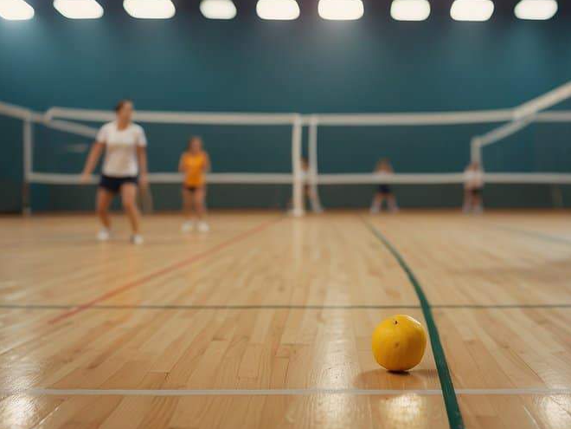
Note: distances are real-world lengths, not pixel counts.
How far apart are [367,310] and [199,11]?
15.2 m

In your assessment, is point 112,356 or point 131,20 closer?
point 112,356

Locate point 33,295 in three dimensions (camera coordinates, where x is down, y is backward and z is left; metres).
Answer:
(0.42, -3.57, 1.28)

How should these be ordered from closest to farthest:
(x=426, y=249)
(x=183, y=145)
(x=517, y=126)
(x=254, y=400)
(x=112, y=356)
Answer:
(x=254, y=400) < (x=112, y=356) < (x=426, y=249) < (x=517, y=126) < (x=183, y=145)

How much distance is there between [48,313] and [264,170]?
1419 centimetres

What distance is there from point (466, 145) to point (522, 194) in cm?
194

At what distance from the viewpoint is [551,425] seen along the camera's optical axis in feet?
4.79

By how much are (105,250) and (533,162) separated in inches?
504

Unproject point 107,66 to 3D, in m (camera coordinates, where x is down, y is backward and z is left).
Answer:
(-3.62, -17.37, 4.35)

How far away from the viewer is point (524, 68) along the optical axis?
17.5 metres

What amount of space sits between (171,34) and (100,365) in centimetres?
1626

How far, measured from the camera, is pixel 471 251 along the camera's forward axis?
5901 mm

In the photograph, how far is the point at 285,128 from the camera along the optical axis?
1684cm

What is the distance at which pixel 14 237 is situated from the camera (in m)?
7.92

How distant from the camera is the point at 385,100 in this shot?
17.7 meters

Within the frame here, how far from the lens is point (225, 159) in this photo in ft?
56.4

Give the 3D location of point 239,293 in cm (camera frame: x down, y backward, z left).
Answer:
(42, -364, 24)

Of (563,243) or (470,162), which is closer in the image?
(563,243)

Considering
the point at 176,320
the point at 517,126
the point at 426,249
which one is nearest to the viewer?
the point at 176,320

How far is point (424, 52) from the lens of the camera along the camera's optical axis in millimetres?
17531

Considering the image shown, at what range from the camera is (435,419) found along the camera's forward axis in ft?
5.01

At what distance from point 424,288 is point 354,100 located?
47.5ft
